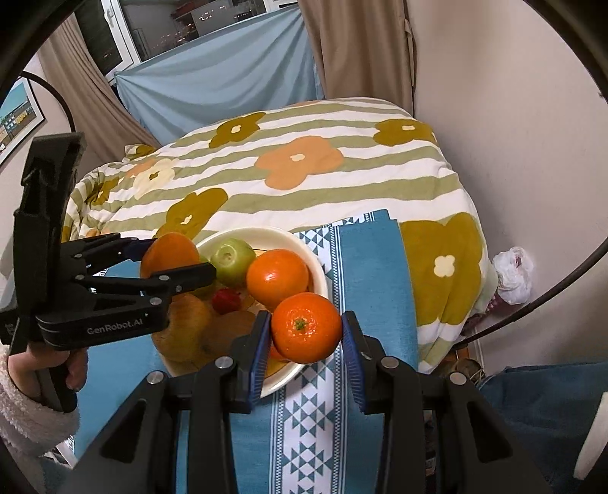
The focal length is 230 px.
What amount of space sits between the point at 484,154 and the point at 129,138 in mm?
2065

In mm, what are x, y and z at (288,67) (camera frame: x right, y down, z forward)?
(-93, -1119, 1012)

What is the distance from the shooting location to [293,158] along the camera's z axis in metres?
0.71

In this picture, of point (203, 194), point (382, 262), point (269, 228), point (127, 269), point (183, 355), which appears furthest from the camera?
point (203, 194)

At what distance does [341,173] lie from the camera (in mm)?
634

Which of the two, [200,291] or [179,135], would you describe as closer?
[200,291]

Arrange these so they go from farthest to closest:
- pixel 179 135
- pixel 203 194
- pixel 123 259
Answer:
pixel 179 135 → pixel 203 194 → pixel 123 259

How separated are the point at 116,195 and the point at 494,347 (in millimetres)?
1780

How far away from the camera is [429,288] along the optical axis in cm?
40.7

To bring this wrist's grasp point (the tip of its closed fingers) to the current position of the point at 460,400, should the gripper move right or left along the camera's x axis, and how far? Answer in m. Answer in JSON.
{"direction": "right", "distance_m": 0.047}

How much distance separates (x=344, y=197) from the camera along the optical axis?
22.69 inches

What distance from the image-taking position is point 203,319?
7.65 inches

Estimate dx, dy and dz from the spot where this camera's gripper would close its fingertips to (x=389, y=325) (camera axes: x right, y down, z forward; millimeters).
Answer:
(79, 27, 75)

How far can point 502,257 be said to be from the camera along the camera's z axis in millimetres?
481

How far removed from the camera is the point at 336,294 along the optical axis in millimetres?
239

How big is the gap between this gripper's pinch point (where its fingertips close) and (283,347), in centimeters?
3.0

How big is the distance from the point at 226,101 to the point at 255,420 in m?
1.57

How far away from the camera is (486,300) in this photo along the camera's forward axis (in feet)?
1.56

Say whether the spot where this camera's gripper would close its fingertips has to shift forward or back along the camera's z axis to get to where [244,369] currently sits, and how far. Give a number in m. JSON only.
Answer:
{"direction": "back", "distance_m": 0.058}

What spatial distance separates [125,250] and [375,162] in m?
0.66

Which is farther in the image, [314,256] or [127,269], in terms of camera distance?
[127,269]

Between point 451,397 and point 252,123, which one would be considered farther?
point 252,123

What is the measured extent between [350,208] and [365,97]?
3.176ft

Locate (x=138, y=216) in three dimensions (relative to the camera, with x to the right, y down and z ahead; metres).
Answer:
(-0.691, -0.179, 0.773)

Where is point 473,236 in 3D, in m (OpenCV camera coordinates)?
(0.374, -0.050, 0.416)

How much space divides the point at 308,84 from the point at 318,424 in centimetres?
152.8

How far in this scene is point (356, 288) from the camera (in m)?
0.23
